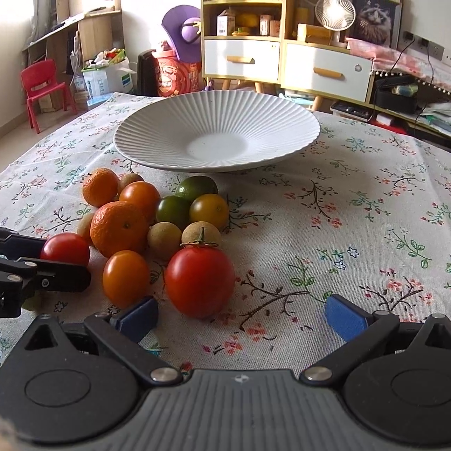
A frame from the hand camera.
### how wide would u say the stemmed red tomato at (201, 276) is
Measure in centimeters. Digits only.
3.9

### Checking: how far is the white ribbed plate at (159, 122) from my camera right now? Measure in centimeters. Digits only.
27.4

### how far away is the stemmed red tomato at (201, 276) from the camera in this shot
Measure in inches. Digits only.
5.1

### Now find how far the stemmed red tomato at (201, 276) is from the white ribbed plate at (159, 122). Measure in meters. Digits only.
0.224

